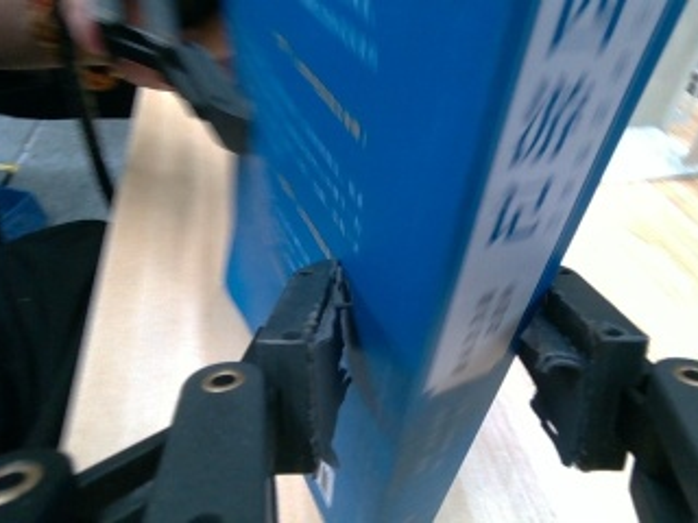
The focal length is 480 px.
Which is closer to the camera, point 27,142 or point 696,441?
point 696,441

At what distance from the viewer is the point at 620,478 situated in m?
0.198

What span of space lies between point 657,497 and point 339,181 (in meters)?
0.087

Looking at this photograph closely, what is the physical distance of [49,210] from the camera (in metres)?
1.286

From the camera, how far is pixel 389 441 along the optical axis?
115 mm

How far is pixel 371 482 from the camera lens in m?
0.130

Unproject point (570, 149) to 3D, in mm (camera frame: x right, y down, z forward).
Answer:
(30, -15, 62)

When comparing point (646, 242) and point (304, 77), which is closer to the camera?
point (304, 77)

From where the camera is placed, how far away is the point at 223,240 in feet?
1.006

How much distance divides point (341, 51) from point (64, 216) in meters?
1.372

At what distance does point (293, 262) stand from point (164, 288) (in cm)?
14.2

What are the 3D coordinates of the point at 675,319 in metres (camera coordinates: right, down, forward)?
(0.194, 0.035, 0.265)

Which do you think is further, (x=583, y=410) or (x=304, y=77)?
(x=304, y=77)

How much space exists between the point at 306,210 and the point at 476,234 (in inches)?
3.20

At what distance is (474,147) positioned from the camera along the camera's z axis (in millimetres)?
65

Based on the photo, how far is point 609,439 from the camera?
71 millimetres

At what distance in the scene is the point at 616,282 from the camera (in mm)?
287

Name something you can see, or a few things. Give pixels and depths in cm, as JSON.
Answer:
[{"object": "blue cover", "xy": [389, 164], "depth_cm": 9.2}]
